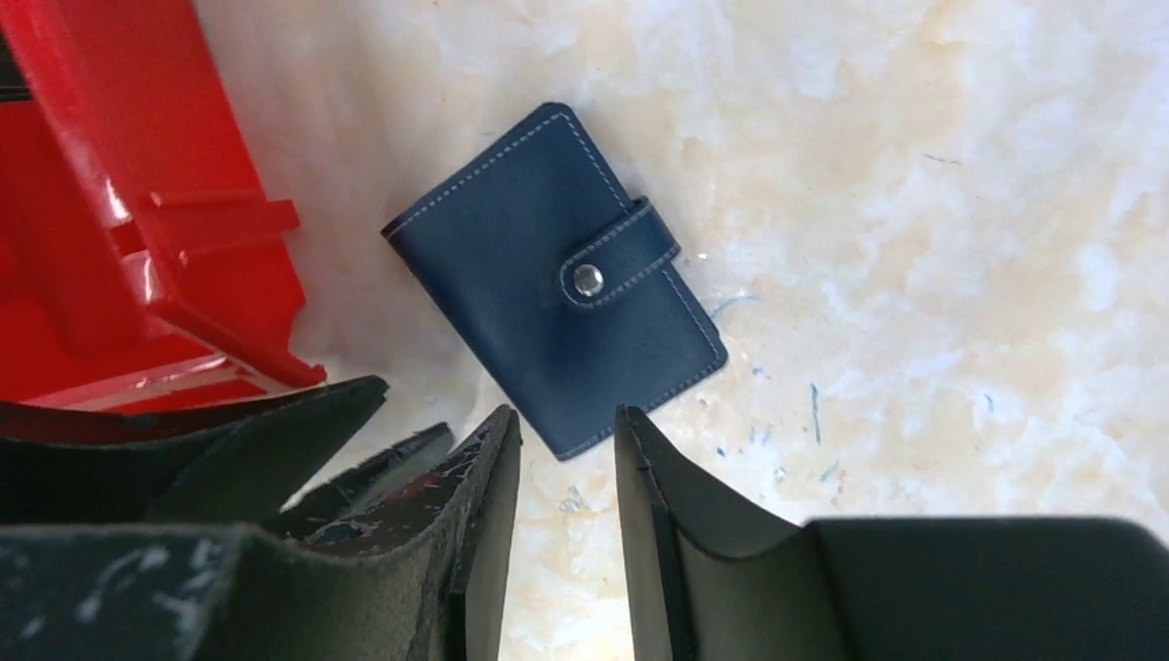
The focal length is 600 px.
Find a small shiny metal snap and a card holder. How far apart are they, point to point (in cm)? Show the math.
Small shiny metal snap: pixel (586, 276), depth ≈ 19.7 cm
Card holder: pixel (538, 254), depth ≈ 19.7 cm
Offset in the image plane ≈ 1.8 cm
Depth offset = 19.7 - 19.7 = 0.0 cm
Total distance = √(offset in the image plane² + depth offset²) = √(1.8² + 0.0²) = 1.8 cm
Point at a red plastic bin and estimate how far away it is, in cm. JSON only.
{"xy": [152, 296], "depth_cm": 13.7}
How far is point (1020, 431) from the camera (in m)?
0.229
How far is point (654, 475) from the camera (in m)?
0.098
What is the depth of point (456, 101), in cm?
20.1
